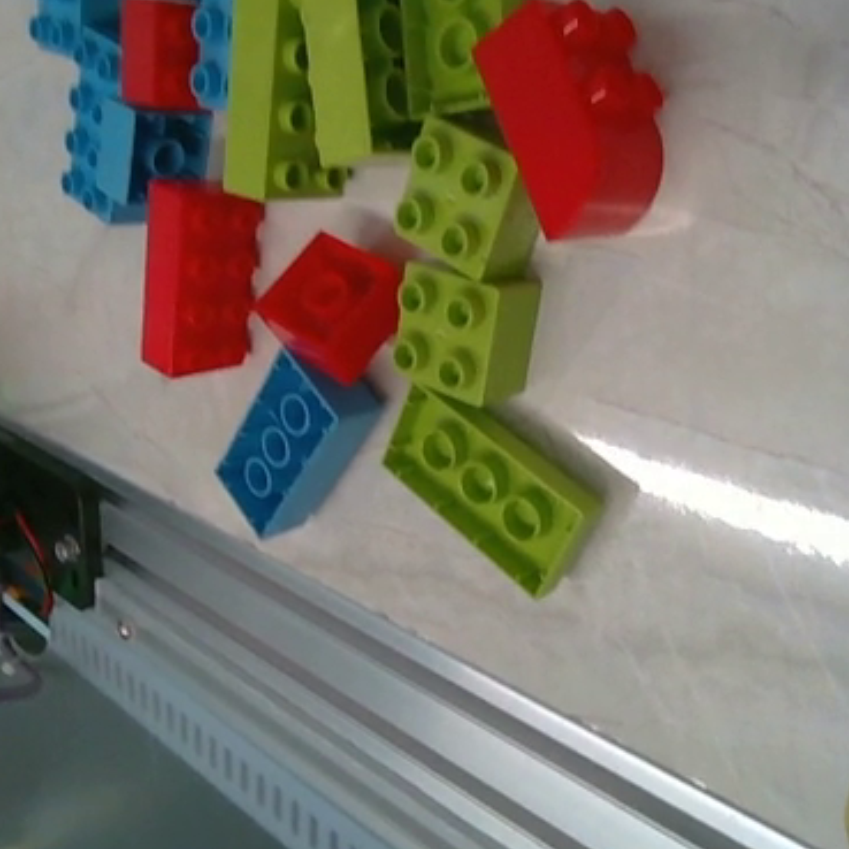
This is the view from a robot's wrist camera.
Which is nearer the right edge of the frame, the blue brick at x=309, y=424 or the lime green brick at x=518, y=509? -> the lime green brick
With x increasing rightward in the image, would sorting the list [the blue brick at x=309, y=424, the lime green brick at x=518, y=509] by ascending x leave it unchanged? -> yes
